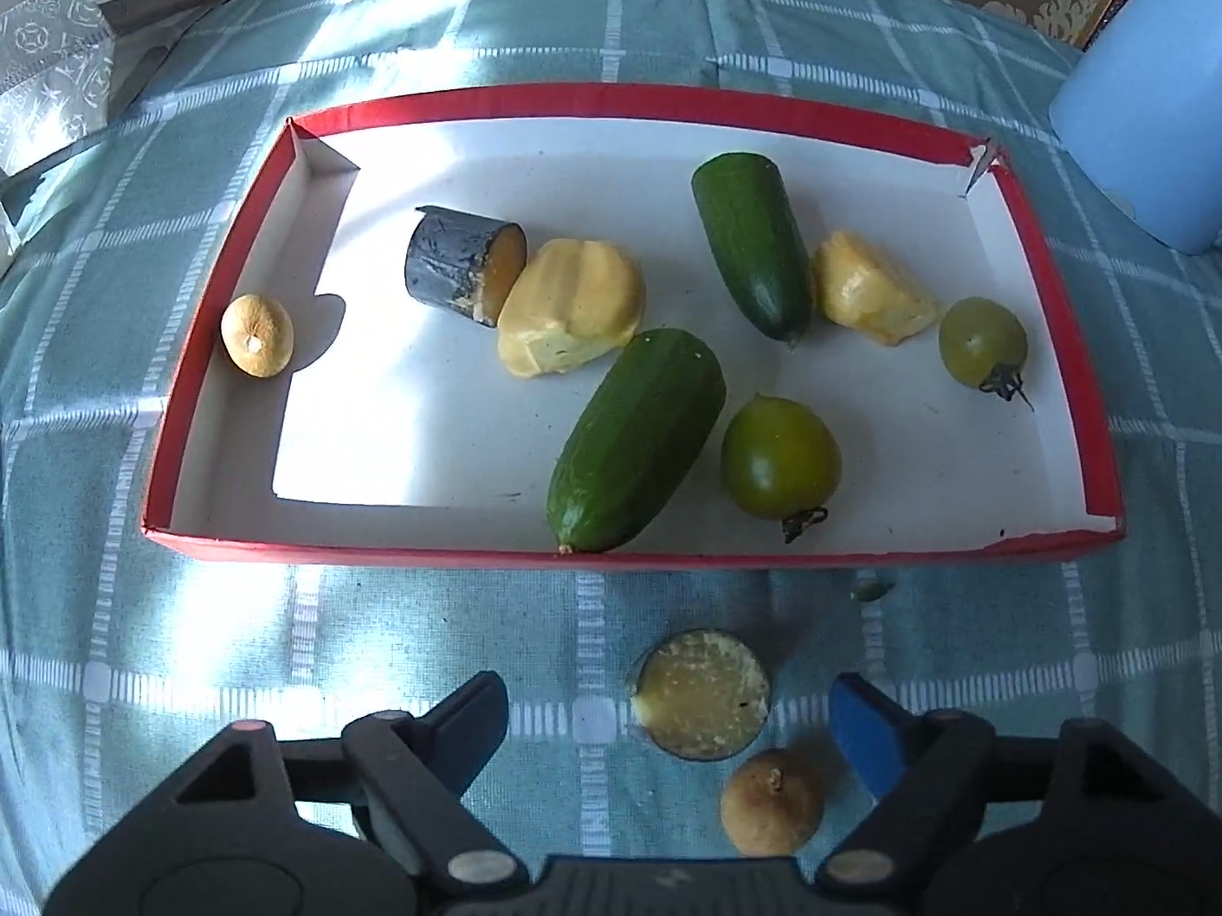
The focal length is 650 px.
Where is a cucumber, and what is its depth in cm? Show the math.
Position in the image: (647, 422)
Opposite edges: (580, 415), (683, 478)
Size in the image = √((683 - 580)² + (478 - 415)²) = 121 px
Physical size ≈ 3.2 cm
Distance from the camera = focal length · physical size / size in the image = 650 · 3.2 / 121 = 17.2 cm
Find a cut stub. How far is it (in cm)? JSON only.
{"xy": [464, 262], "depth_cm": 17.7}
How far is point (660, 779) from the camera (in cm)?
17.8
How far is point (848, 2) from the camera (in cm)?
32.3
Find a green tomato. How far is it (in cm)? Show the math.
Position in the image: (781, 461)
Opposite edges: (729, 424), (829, 497)
Size in the image = √((829 - 729)² + (497 - 424)²) = 124 px
Physical size ≈ 3.5 cm
Distance from the camera = focal length · physical size / size in the image = 650 · 3.5 / 124 = 18.3 cm
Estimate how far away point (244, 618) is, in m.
0.172
